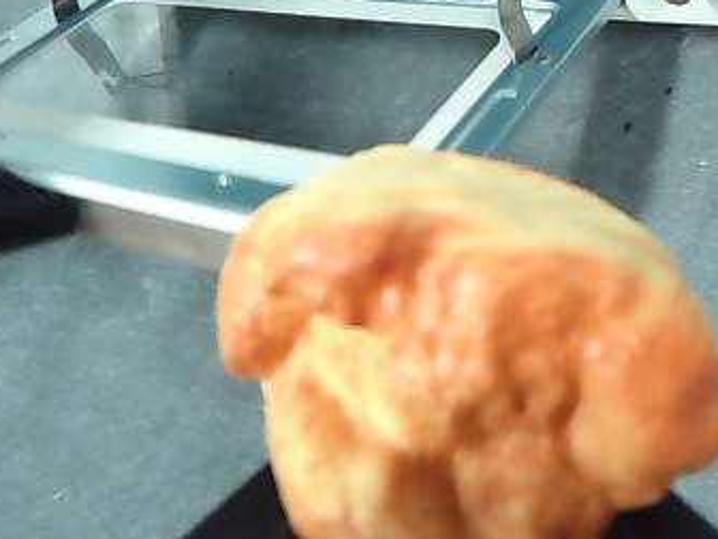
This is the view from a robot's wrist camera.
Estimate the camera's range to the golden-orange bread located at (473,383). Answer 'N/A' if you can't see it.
8.0cm
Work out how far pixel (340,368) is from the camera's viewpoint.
8.4cm
